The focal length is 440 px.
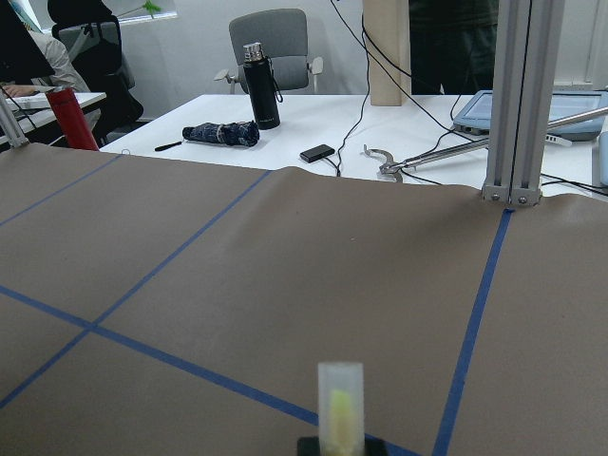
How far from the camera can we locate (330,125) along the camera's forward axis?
1.20 metres

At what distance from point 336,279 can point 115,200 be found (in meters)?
0.48

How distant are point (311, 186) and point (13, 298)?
0.45 meters

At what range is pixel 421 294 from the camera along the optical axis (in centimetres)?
47.2

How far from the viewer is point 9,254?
27.28 inches

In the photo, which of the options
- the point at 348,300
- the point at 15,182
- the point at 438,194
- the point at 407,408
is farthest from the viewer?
the point at 15,182

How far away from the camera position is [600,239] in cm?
49.6

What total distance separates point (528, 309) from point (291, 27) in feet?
7.74

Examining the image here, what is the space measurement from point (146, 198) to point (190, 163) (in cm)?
13.2

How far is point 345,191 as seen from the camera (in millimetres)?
685

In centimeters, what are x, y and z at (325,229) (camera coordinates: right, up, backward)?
(2.9, -0.4, -60.6)

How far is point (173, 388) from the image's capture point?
0.42 meters

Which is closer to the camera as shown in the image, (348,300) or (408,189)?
(348,300)

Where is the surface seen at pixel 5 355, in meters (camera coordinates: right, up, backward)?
(-0.342, -0.148, -0.499)

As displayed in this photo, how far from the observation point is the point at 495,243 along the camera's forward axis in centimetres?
52.1

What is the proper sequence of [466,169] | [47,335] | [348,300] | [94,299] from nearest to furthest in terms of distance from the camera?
[348,300] < [47,335] < [94,299] < [466,169]

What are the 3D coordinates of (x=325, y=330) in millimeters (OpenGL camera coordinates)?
(22, -107, -452)

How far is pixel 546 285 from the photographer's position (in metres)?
0.45

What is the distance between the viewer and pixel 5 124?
3.601 feet

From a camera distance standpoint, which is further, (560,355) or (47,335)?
(47,335)

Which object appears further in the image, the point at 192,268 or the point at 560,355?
the point at 192,268

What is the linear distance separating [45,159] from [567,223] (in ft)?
3.55

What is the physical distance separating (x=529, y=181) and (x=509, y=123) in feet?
0.27
